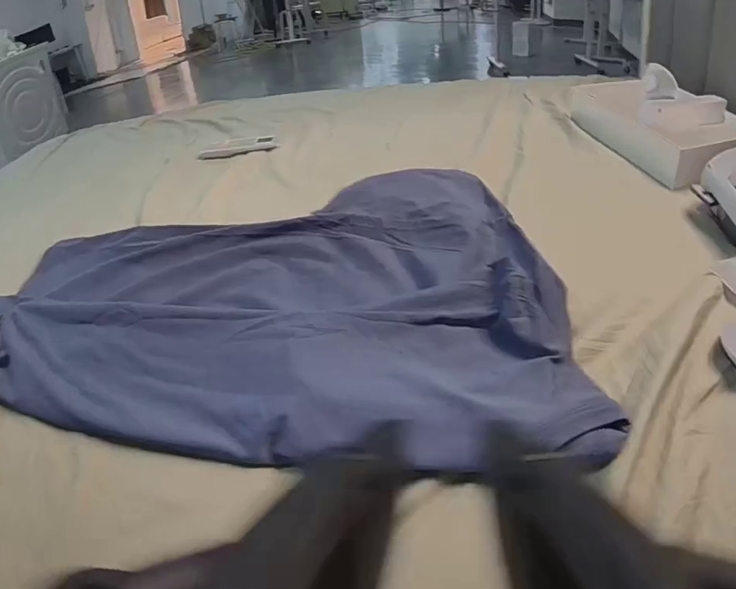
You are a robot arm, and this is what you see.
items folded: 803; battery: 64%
Determine the additional camera distance of the surface at (633, 105) over the surface at (634, 400). Approx. 293 millimetres
At what distance from the camera does the white box at (661, 139) appear? Approx. 473 millimetres
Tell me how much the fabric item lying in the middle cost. I can't tell what it cost, since a photo doesn't show its price.
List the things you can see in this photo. A blue-purple garment or cloth, a cream-coloured sheet under it, a small white device, white box-like objects, blurry dark gripper fingers, and a room with a shiny floor behind.
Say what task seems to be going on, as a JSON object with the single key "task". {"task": "handling a piece of cloth or clothing laid out on a covered surface, possibly to flatten or fold it"}
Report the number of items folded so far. 803 items
